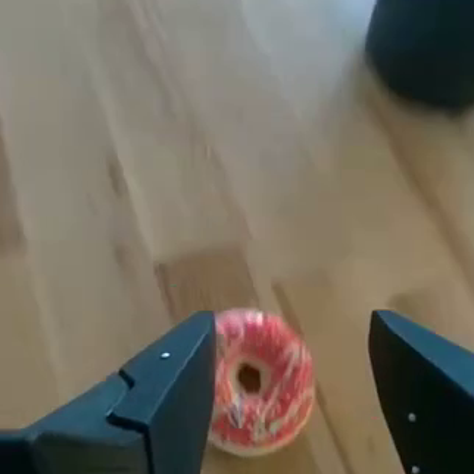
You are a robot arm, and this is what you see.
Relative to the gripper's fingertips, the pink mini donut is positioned 0.6 centimetres to the left, 4.7 centimetres down and 4.2 centimetres forward.
